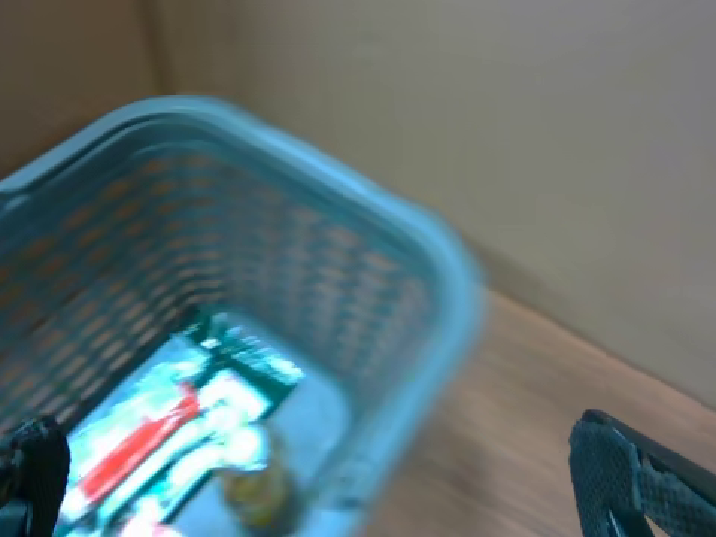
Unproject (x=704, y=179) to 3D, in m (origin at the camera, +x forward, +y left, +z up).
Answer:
(0.421, -0.286, 0.073)

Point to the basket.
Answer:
(424, 284)

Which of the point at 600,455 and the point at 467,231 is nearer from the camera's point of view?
the point at 600,455

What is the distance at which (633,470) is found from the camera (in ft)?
0.259

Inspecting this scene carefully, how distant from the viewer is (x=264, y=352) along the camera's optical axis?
0.503 meters

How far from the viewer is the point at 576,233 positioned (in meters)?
0.528

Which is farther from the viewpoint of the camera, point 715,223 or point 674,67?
point 715,223

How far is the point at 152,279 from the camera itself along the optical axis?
1.395ft

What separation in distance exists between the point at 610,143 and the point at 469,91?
0.443 ft

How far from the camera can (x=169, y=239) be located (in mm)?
415

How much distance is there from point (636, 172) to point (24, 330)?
0.519 m

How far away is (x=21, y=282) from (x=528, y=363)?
0.520 meters

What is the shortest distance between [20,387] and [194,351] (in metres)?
0.167

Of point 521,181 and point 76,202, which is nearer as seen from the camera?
point 76,202

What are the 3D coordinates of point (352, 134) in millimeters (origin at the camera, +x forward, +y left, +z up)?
(607, 8, 167)

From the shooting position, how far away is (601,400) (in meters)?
0.570

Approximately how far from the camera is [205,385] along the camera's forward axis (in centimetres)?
47.3

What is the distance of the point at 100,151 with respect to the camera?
308mm
